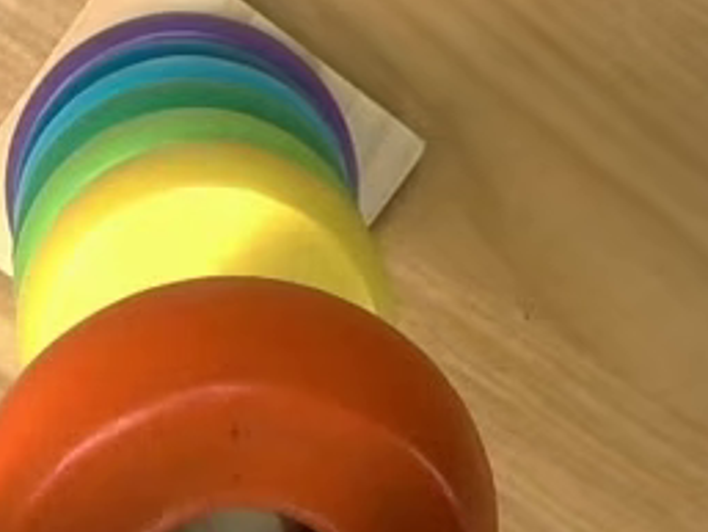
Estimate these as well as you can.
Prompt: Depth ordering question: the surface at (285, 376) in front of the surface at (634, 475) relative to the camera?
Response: Yes

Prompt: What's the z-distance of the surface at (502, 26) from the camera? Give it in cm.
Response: 27.0 centimeters

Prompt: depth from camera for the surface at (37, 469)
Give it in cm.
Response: 7.8 centimeters

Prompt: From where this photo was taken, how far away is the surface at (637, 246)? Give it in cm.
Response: 29.2 centimeters

